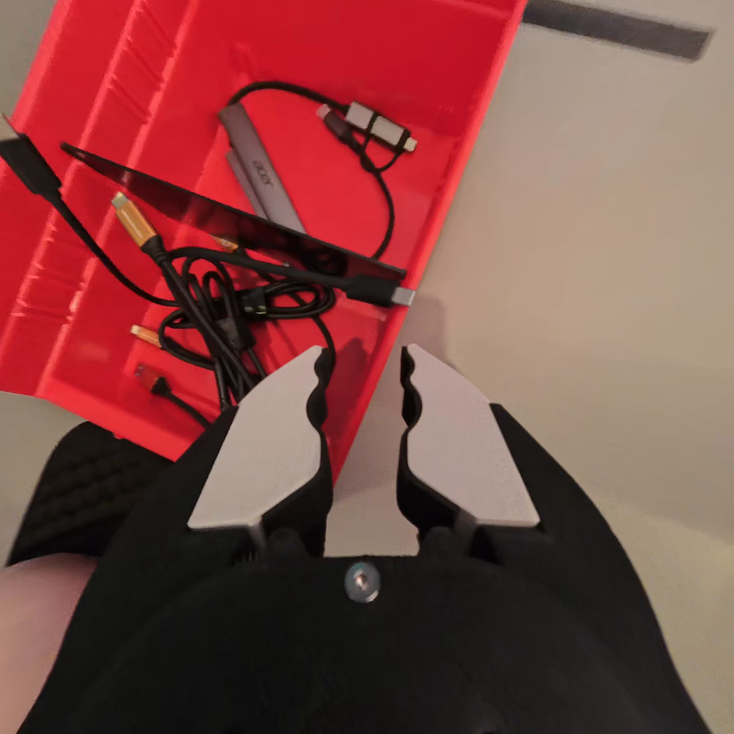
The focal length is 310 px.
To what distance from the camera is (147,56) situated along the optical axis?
186 millimetres

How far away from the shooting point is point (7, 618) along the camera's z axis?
18.1 centimetres

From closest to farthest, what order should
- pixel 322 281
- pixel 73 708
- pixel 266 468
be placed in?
1. pixel 73 708
2. pixel 266 468
3. pixel 322 281

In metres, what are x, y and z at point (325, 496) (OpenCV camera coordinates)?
(-0.010, 0.032, 0.077)

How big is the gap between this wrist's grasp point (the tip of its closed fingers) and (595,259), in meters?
0.191

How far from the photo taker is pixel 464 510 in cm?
6.5

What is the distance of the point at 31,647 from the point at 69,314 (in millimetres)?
199

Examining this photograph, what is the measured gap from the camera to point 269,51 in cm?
21.8

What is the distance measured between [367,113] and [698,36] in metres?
0.238

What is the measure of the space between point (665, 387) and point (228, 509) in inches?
10.80

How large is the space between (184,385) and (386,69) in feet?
0.866

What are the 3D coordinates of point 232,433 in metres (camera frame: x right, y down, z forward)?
(-0.037, 0.018, 0.084)

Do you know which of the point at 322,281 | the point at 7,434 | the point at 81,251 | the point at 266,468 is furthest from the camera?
the point at 7,434

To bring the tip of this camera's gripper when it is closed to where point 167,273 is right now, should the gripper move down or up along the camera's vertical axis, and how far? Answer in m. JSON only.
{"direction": "up", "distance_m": 0.039}

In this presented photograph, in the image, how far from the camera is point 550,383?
218 millimetres

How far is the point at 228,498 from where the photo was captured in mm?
67

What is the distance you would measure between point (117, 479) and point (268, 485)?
23.7 cm

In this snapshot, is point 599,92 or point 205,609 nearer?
point 205,609

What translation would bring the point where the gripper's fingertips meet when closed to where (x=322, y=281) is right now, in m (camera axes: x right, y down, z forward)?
(-0.020, -0.034, 0.002)

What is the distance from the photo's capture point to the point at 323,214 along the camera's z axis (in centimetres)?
23.7

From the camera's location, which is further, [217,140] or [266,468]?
[217,140]

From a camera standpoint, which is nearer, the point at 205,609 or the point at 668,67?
the point at 205,609

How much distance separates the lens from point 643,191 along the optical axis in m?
0.216

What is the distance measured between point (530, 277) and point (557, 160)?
0.288 feet

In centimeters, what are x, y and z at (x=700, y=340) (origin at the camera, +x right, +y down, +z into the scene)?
(22.6, -1.8, 20.8)

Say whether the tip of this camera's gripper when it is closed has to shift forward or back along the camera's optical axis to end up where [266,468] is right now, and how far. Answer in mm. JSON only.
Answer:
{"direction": "back", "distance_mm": 71}

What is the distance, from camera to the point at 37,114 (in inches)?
6.06
